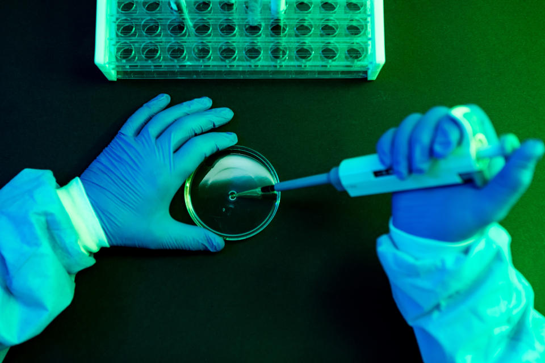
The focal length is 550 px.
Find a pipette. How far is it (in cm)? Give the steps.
Pixel: (388, 182)
Edges: (236, 196), (518, 146)
Apparent size = sqrt((518 - 236)**2 + (196 - 146)**2) = 286 px
Actual size ~ 22.3 cm
Depth = focal length * actual size / apparent size = 550 * 22.3 / 286 = 42.9 cm
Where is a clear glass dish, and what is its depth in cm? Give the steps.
Pixel: (222, 190)
Edges: (197, 225), (268, 160)
Apparent size = sqrt((268 - 197)**2 + (225 - 160)**2) = 96 px
Actual size ~ 9.4 cm
Depth = focal length * actual size / apparent size = 550 * 9.4 / 96 = 53.9 cm
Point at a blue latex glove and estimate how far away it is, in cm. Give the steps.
Pixel: (155, 173)
Edges: (119, 245), (193, 100)
Apparent size = sqrt((193 - 119)**2 + (245 - 100)**2) = 163 px
Actual size ~ 15.6 cm
Depth = focal length * actual size / apparent size = 550 * 15.6 / 163 = 52.6 cm
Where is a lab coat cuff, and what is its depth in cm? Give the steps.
Pixel: (427, 244)
Edges: (393, 240), (479, 239)
Apparent size = sqrt((479 - 393)**2 + (240 - 239)**2) = 86 px
Actual size ~ 7.1 cm
Depth = focal length * actual size / apparent size = 550 * 7.1 / 86 = 45.4 cm
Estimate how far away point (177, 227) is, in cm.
52.6
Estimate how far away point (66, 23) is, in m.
0.575
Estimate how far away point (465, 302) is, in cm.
46.0
